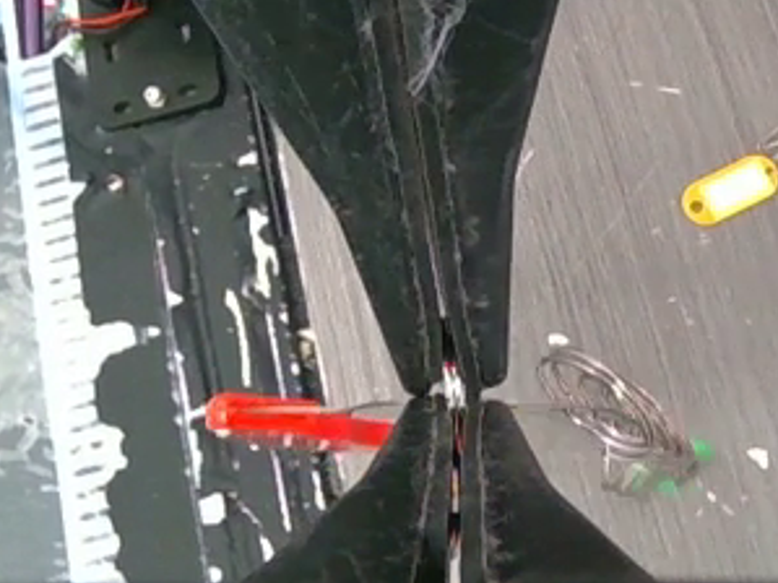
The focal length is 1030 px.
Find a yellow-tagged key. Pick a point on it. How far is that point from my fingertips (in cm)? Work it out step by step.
Where the fingertips would meet: pixel (457, 418), depth ≈ 14.9 cm
Yellow-tagged key: pixel (750, 180), depth ≈ 49.0 cm
Forward = object depth − fingertip depth = 49.0 − 14.9 = 34.1 cm
Right of the fingertips ≈ 13.5 cm
Down from the fingertips ≈ -7.3 cm
Total distance = √(forward² + right² + down²) = √(34.1² + 13.5² + (-7.3)²) = 37.4 cm
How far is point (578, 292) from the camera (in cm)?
49.1
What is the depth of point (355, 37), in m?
0.098
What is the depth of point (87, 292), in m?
0.517
